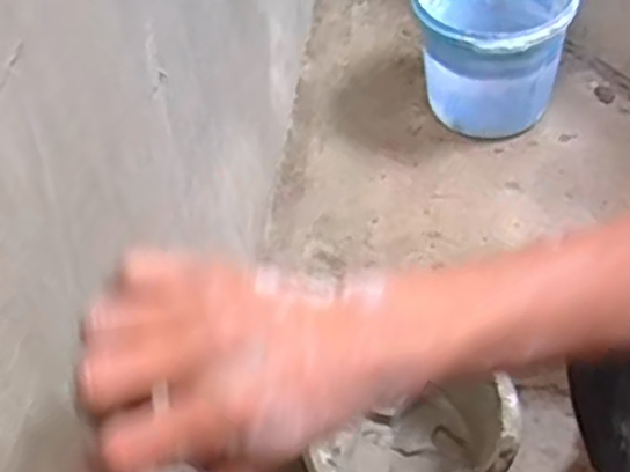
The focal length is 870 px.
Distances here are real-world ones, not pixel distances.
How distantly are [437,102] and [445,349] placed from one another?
844 millimetres

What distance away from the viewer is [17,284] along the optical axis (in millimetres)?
517

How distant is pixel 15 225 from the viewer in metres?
0.509

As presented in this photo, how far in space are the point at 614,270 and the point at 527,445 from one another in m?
0.752

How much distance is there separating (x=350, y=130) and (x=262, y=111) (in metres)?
0.185

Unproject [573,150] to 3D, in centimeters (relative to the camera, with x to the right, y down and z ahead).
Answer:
(35.8, -11.8, 117.2)

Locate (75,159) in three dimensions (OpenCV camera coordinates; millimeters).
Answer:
(-158, -52, 587)

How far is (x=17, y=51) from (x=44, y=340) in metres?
0.174

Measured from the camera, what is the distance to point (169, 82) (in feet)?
2.482

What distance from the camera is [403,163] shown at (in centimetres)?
118.3

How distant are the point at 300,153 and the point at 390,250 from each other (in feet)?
0.724

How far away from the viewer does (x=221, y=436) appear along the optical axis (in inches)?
13.45

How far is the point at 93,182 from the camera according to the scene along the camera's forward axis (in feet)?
2.021

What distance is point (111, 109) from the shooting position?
2.088 ft

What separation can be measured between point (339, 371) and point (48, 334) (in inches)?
9.45

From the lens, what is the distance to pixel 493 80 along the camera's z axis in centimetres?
107.7

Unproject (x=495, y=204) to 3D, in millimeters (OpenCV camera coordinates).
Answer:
(237, -42, 1122)

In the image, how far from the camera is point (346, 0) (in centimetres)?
145.7
